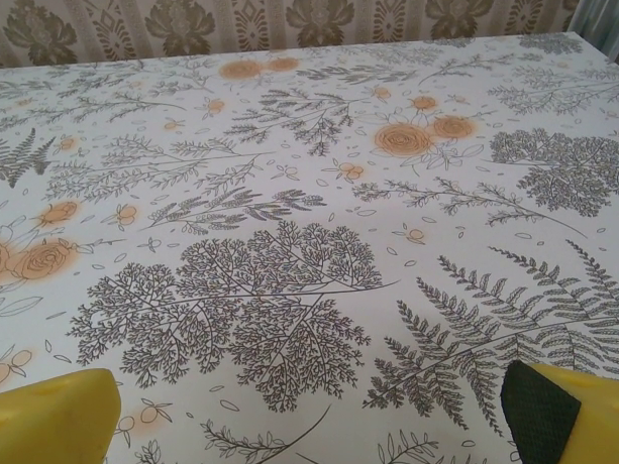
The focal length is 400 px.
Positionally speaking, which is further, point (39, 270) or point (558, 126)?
point (558, 126)

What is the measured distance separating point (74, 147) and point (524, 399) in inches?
12.79

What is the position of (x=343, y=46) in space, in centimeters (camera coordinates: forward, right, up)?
(39.7, 3.5, 18.7)

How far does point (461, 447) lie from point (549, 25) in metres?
0.443

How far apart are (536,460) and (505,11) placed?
0.447 metres

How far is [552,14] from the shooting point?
404 mm

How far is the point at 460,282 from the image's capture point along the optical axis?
198mm

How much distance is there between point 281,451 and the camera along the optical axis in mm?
149

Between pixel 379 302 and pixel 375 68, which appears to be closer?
pixel 379 302

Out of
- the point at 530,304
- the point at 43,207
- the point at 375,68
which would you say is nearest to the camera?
the point at 530,304

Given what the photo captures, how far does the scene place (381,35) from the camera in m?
0.411

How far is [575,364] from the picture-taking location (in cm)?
16.7

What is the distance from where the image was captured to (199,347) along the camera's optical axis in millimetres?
180

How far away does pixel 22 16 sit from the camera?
379 millimetres

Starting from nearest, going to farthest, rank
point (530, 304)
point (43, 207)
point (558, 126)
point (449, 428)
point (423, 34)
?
1. point (449, 428)
2. point (530, 304)
3. point (43, 207)
4. point (558, 126)
5. point (423, 34)

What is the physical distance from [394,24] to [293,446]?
0.402 metres

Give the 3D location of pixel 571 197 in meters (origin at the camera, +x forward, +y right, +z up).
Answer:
(0.237, 0.158, 0.021)

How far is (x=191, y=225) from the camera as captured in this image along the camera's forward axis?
23.4cm

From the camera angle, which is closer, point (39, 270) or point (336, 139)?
point (39, 270)

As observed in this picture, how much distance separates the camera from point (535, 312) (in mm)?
185

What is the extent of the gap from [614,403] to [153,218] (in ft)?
0.754

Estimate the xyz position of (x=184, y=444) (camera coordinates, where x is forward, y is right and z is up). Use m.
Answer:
(0.152, -0.049, -0.083)

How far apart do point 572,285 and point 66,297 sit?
0.257m
